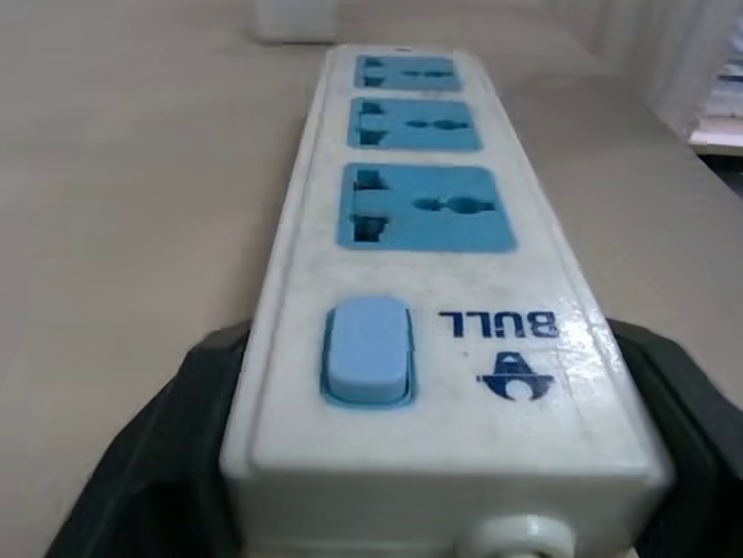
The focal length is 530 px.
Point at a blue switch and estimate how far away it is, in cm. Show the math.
Location: (366, 373)
Edges: (325, 352), (411, 352)
Span in the image = 411 - 325 = 86 px
Real span ≈ 1.2 cm
Depth = focal length × real span / span in the image = 530 × 1.2 / 86 = 7.4 cm
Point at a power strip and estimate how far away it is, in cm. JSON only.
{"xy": [440, 420], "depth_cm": 6.7}
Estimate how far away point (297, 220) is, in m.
0.103
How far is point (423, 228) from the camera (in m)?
0.101
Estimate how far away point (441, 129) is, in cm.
14.0
